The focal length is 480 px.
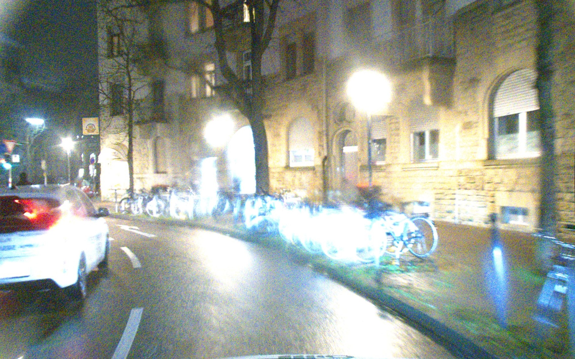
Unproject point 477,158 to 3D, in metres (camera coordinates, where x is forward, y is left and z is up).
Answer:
(12.57, -4.82, 0.46)

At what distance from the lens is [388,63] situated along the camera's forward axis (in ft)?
48.4

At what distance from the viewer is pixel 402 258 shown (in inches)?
348

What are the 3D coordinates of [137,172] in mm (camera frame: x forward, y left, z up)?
(29145, 9303, 217)

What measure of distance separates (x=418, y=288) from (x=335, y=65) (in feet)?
42.9

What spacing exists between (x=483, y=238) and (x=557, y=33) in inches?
205

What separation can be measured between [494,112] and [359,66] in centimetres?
613

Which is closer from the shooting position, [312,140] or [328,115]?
[328,115]

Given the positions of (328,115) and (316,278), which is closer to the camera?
(316,278)

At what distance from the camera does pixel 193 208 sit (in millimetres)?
17654

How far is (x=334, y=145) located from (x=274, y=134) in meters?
4.04

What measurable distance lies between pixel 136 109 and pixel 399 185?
584 inches

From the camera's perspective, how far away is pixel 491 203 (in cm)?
1206

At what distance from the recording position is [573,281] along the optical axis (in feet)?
12.5

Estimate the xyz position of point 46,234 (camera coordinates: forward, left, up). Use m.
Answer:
(5.69, 2.89, -0.65)

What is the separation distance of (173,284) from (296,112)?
46.0ft

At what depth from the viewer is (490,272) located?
713 centimetres

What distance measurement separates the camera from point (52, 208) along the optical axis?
5.89m

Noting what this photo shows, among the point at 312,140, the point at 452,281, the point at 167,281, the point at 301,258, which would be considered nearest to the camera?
the point at 452,281

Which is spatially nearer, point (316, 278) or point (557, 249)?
point (557, 249)

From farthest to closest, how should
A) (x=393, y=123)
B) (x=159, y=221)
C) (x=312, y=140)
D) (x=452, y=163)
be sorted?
(x=312, y=140), (x=159, y=221), (x=393, y=123), (x=452, y=163)

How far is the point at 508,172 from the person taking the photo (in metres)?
11.5

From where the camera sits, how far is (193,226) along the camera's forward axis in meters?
16.1
